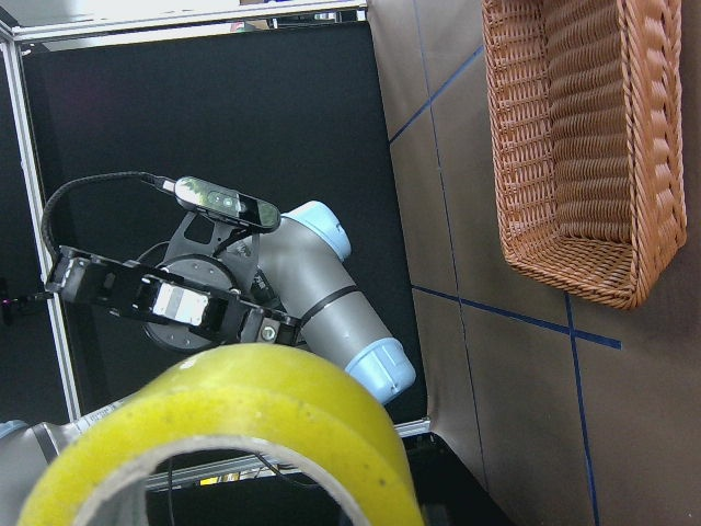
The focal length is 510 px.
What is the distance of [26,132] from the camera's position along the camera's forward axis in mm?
1282

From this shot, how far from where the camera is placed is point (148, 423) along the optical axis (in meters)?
0.107

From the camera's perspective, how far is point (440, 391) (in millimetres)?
1298

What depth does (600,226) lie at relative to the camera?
515mm

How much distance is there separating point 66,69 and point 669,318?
1.460 m

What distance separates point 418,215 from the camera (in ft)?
4.013

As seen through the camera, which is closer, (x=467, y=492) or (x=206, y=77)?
(x=467, y=492)

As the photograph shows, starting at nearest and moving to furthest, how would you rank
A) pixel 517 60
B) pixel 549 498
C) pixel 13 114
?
pixel 517 60 → pixel 549 498 → pixel 13 114

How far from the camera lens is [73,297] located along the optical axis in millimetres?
365

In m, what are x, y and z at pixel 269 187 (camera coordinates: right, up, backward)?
(-0.227, 0.203, -1.403)

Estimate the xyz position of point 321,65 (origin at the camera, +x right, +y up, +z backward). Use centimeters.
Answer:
(-8.4, 54.2, -139.8)

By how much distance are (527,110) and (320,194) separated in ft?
2.919

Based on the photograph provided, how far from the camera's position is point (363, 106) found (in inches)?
55.71

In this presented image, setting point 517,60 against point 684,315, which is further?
point 517,60

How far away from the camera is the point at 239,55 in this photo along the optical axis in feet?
4.503

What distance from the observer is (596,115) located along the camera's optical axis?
0.499 meters

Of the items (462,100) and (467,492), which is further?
(467,492)

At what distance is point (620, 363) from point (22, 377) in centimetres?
138.6

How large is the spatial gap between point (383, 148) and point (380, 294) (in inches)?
16.26

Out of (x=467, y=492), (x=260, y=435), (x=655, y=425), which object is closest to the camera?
(x=260, y=435)

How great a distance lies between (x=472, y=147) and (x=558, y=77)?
0.955 ft

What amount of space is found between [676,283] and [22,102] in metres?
1.461

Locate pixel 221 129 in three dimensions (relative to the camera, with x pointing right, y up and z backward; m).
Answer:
(-0.354, 0.358, -1.379)
